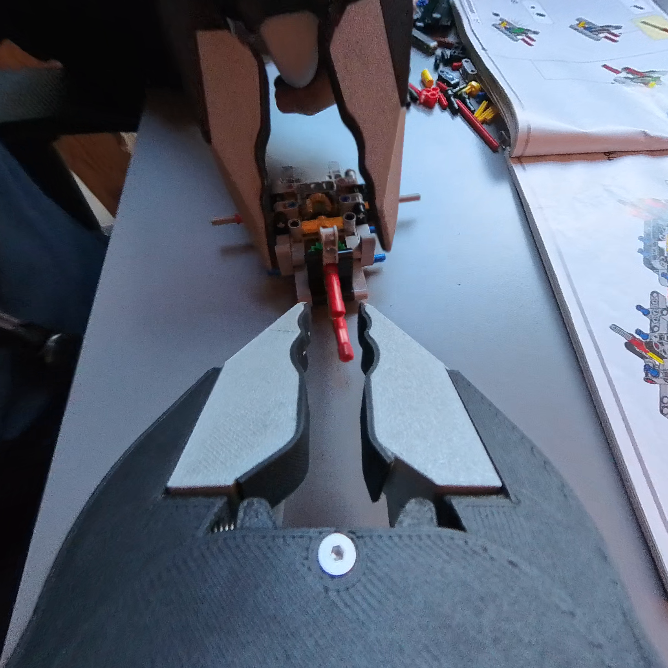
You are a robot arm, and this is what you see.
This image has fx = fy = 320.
The Euclidean distance from the surface at column 436, row 265 to the open instruction booklet at column 611, row 327 measures 3.9 inches.
The open instruction booklet at column 611, row 327 appears at a camera distance of 6.7 inches.
From the camera's viewpoint, the farther of the surface at column 99, row 50 and the surface at column 536, row 304 is the surface at column 99, row 50.
The image puts the surface at column 359, row 592 at a depth of 1.8 inches.
The surface at column 436, row 265 has a depth from the camera of 7.8 inches.
The estimated distance from the surface at column 334, row 195 to the surface at column 667, row 93 is 11.0 inches.
